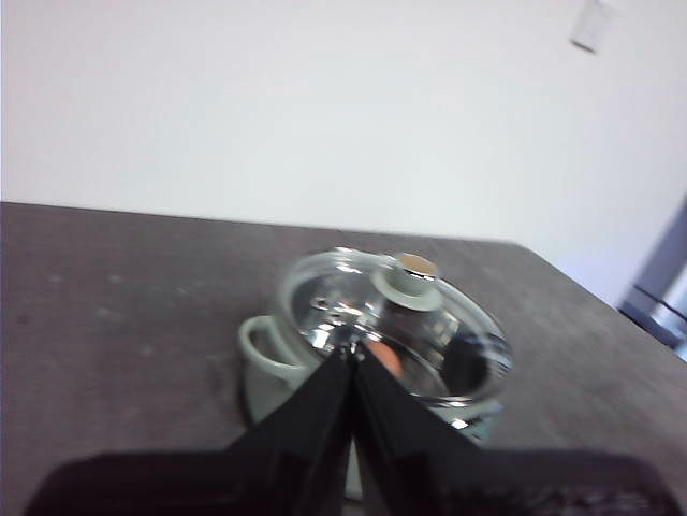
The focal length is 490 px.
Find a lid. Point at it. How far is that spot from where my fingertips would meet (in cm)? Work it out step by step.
Where the fingertips would meet: at (351, 357), depth ≈ 13.3 cm
Lid: at (430, 333), depth ≈ 52.9 cm
Forward = object depth − fingertip depth = 52.9 − 13.3 = 39.6 cm
Right of the fingertips ≈ 8.7 cm
Down from the fingertips ≈ 5.5 cm
Straight-line distance = √(forward² + right² + down²) = √(39.6² + 8.7² + 5.5²) = 40.9 cm
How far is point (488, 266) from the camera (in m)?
1.033
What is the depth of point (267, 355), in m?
0.423
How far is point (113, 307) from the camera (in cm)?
56.5
